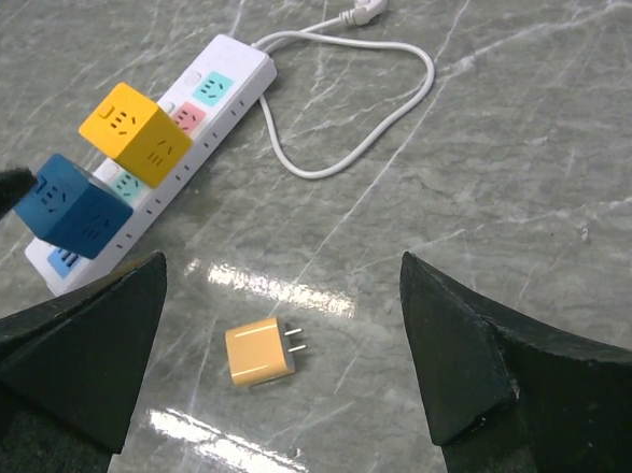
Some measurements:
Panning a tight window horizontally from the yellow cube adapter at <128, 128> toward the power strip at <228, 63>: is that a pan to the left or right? right
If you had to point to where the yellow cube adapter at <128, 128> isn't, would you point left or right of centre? right
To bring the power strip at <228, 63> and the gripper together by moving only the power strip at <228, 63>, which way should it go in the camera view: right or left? right
